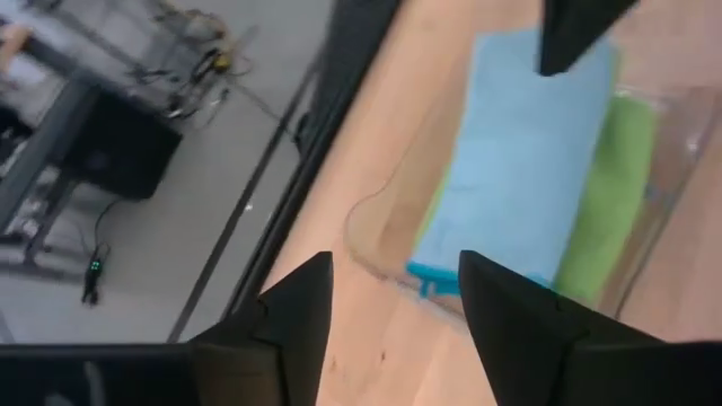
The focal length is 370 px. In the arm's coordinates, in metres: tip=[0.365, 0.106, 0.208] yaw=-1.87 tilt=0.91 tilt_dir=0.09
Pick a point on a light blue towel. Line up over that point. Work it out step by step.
Light blue towel: pixel (533, 122)
Where the gripper would land: (498, 343)
Gap right in the picture ≈ 0.057 m
Gap up in the picture ≈ 0.138 m
Picture right, in the arm's axes = (cos(yaw), sin(yaw)) = (cos(-1.87), sin(-1.87)) = (-0.295, -0.956)
Picture up, in the arm's axes = (-sin(yaw), cos(yaw)) = (0.956, -0.295)
Move = gap right × picture right + gap up × picture up = 0.057 × (-0.295, -0.956) + 0.138 × (0.956, -0.295) = (0.115, -0.095) m
Target = tip + move = (0.365, 0.106) + (0.115, -0.095) = (0.480, 0.011) m
Length of the move = √(0.115² + (-0.095)²) = 0.149 m
Already lined up (within 0.02 m)? 0.149 ≥ 0.02, so no
